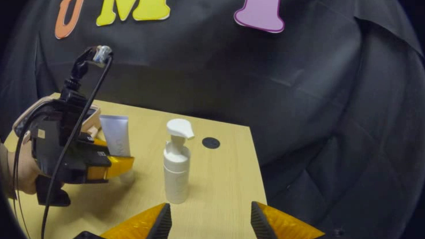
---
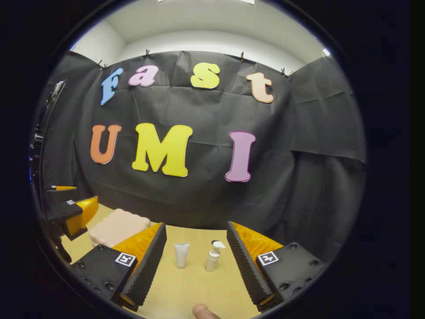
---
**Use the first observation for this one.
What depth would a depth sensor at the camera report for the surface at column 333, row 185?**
About 67.0 cm.

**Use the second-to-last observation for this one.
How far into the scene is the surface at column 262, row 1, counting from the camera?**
About 52.2 cm.

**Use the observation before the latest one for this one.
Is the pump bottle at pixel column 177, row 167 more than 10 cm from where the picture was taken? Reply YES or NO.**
YES.

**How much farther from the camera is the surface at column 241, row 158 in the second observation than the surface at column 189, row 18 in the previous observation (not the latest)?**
27.5 cm.

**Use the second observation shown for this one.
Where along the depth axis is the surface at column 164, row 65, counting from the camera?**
About 83.5 cm.

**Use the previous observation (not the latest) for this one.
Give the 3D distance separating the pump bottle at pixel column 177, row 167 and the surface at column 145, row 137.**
About 31.3 cm.

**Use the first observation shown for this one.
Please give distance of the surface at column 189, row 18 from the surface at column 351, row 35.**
About 64.3 cm.

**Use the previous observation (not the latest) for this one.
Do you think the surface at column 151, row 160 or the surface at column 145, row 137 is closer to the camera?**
The surface at column 151, row 160.

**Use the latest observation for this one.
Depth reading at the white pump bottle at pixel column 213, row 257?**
About 40.9 cm.

